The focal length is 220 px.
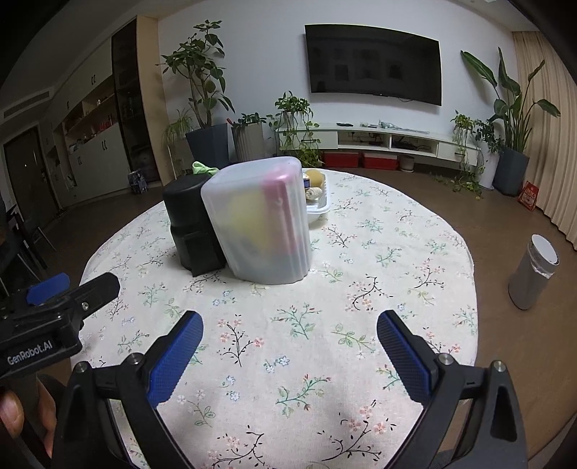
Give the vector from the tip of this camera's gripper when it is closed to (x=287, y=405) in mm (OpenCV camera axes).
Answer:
(-3, 85, 16)

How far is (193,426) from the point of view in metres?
0.126

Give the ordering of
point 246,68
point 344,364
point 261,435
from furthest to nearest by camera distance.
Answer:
point 246,68 → point 344,364 → point 261,435

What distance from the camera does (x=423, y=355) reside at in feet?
0.218

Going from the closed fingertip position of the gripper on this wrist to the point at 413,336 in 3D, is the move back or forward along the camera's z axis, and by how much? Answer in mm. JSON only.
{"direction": "back", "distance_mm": 50}

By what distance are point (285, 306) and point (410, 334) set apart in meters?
0.159

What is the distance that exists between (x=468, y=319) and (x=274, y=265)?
233 millimetres

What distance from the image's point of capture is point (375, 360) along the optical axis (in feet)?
0.548

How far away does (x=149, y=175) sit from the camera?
214.9 cm

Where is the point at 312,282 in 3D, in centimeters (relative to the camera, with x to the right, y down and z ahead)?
(2.7, 3.6, 25.2)

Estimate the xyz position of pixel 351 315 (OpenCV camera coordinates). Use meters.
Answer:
(0.062, 0.065, 0.210)

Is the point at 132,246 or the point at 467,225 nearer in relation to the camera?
the point at 132,246

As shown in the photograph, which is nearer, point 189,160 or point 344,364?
point 344,364

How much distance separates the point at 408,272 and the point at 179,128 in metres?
2.402

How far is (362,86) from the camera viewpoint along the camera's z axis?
1.548 meters

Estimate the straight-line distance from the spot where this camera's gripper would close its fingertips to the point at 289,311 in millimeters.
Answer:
97

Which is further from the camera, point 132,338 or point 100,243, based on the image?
point 100,243

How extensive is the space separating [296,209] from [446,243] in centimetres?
24.5

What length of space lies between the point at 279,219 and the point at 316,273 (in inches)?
3.48

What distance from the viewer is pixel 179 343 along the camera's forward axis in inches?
3.17

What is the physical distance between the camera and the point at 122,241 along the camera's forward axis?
37.3 cm

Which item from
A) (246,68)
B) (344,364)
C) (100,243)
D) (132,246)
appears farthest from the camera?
(246,68)

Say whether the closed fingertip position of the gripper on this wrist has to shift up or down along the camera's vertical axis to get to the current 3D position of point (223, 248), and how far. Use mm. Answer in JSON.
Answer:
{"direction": "up", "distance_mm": 39}

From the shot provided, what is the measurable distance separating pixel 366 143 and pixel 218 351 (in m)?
2.131

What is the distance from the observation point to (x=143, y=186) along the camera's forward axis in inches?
83.96

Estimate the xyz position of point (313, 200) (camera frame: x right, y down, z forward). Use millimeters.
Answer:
(44, -95, 405)

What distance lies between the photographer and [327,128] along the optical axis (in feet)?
5.362
